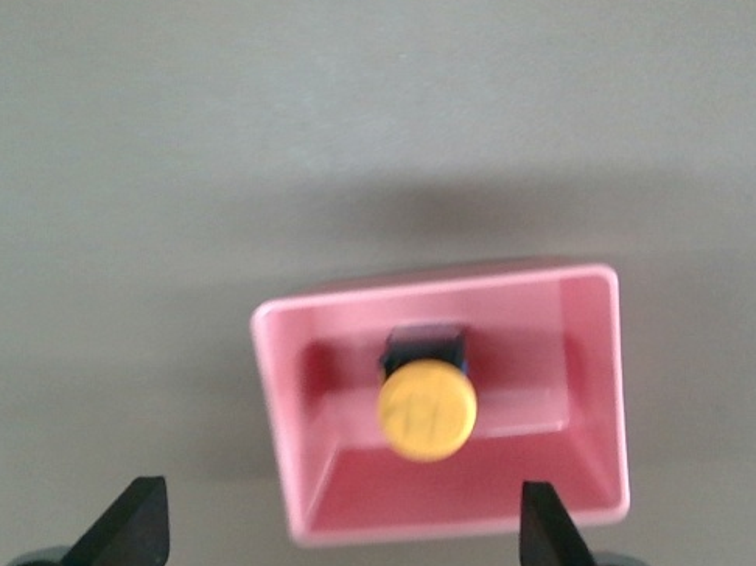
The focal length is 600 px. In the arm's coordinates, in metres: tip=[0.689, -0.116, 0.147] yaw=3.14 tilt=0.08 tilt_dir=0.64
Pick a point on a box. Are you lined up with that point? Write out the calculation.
Box: at (596, 383)
Where the gripper would land: (377, 374)
Gap right in the image ≈ 0.099 m
Gap up in the image ≈ -0.010 m
Image right, in the arm's axes = (cos(yaw), sin(yaw)) = (cos(3.14), sin(3.14)) = (-1.000, 0.002)
Image up, in the arm's axes = (-sin(yaw), cos(yaw)) = (-0.002, -1.000)
Move = gap right × image right + gap up × image up = 0.099 × (-1.000, 0.002) + (-0.010) × (-0.002, -1.000) = (-0.099, 0.010) m
Goal = tip + move = (0.689, -0.116) + (-0.099, 0.010) = (0.590, -0.106) m
Distance to move = √((-0.099)² + 0.010²) = 0.100 m
Lined up (within 0.02 m)? 0.100 ≥ 0.02, so no
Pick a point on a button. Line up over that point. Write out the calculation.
Button: at (425, 406)
Where the gripper would land: (377, 374)
Gap right in the image ≈ 0.021 m
Gap up in the image ≈ -0.004 m
Image right, in the arm's axes = (cos(yaw), sin(yaw)) = (cos(3.14), sin(3.14)) = (-1.000, 0.002)
Image up, in the arm's axes = (-sin(yaw), cos(yaw)) = (-0.002, -1.000)
Move = gap right × image right + gap up × image up = 0.021 × (-1.000, 0.002) + (-0.004) × (-0.002, -1.000) = (-0.021, 0.004) m
Goal = tip + move = (0.689, -0.116) + (-0.021, 0.004) = (0.668, -0.112) m
Distance to move = √((-0.021)² + 0.004²) = 0.021 m
Lined up before moving (within 0.02 m)? 0.021 ≥ 0.02, so no
